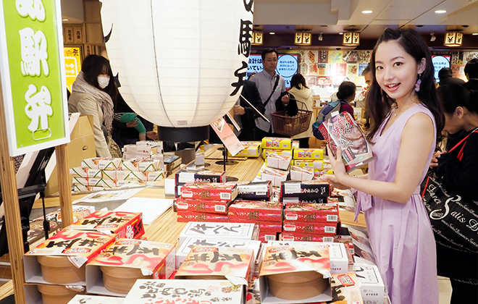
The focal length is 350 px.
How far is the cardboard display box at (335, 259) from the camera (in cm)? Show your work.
Edge pixels: (267, 245), (345, 247)
Physical size: about 23.9 cm
Apparent size = sqrt((345 - 267)^2 + (247 - 245)^2) = 78 px
Distance from the camera = focal length * physical size / apparent size = 350 * 23.9 / 78 = 107.2 cm
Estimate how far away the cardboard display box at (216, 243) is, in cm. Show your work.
Edge pixels: (175, 253), (261, 245)
Physical size: about 27.6 cm
Apparent size = sqrt((261 - 175)^2 + (253 - 245)^2) = 86 px
Distance from the camera = focal length * physical size / apparent size = 350 * 27.6 / 86 = 112.3 cm
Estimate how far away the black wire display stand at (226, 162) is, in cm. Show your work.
Edge pixels: (218, 149), (237, 180)
Physical size: about 32.4 cm
Apparent size = sqrt((237 - 218)^2 + (180 - 149)^2) = 36 px
Distance from the camera = focal length * physical size / apparent size = 350 * 32.4 / 36 = 315.0 cm
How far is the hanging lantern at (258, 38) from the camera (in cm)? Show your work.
Edge pixels: (257, 31), (257, 45)
Physical size: about 34.6 cm
Apparent size = 45 - 31 = 14 px
Distance from the camera = focal length * physical size / apparent size = 350 * 34.6 / 14 = 865.0 cm
